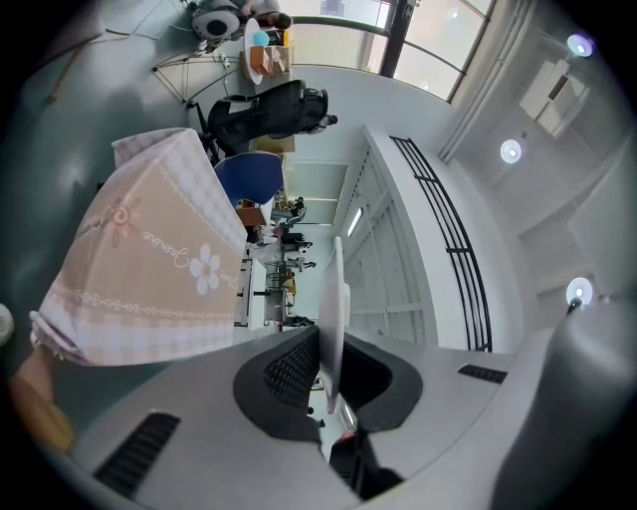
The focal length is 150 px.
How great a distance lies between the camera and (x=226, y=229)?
599mm

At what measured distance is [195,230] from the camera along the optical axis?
397 millimetres

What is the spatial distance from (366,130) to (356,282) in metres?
3.913

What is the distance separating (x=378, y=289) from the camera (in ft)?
9.930

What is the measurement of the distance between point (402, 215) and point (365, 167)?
238.0 centimetres

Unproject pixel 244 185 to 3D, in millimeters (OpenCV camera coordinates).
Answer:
(-580, -514, 1033)

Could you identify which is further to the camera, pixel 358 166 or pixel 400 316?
pixel 358 166

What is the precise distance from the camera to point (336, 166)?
388.9cm

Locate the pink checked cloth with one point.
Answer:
(149, 269)

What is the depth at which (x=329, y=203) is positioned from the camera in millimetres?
5315

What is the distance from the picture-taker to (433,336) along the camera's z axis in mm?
1257

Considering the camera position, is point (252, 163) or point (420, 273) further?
point (420, 273)

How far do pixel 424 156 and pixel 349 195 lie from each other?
8.433 feet

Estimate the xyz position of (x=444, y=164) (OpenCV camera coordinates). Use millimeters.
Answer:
(3199, -2250, 2864)

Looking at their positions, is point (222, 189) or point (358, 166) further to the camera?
point (358, 166)

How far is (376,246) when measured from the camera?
3.158 metres

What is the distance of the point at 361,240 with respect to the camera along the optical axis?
3898 millimetres

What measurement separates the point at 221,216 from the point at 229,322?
0.461m
